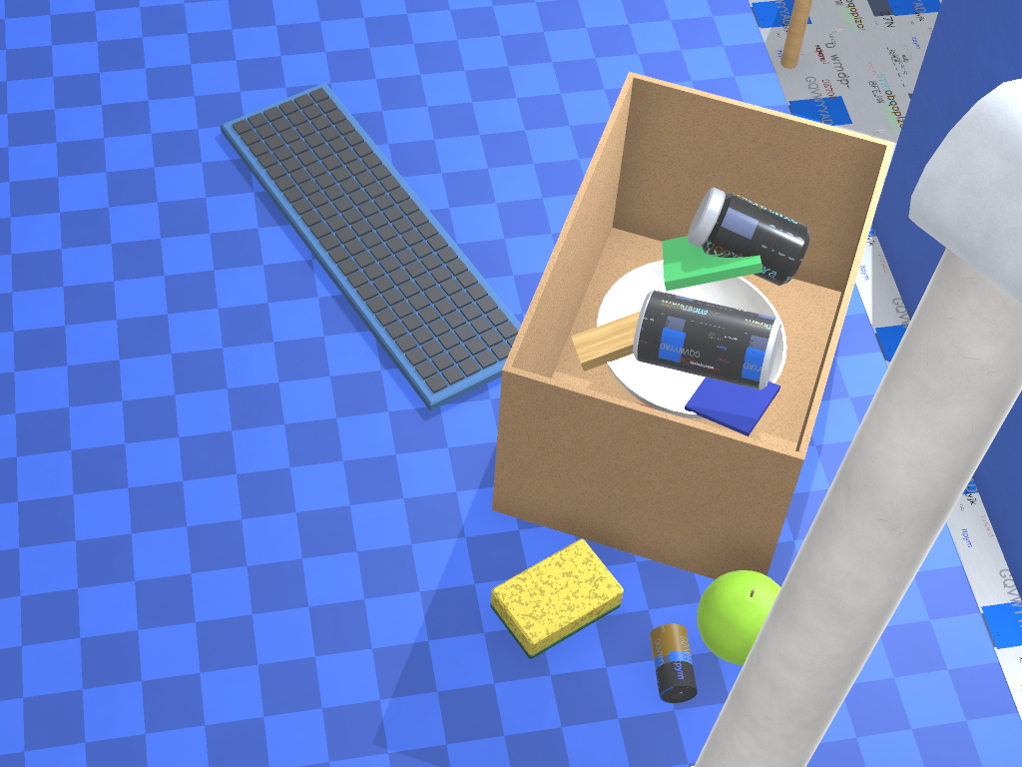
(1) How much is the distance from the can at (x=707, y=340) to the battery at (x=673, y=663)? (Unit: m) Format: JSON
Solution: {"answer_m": 0.28}
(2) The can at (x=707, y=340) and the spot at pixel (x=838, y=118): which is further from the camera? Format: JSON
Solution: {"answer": "spot at pixel (x=838, y=118)"}
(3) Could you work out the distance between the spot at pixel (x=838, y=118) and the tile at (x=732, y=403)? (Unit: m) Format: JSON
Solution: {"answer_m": 1.38}
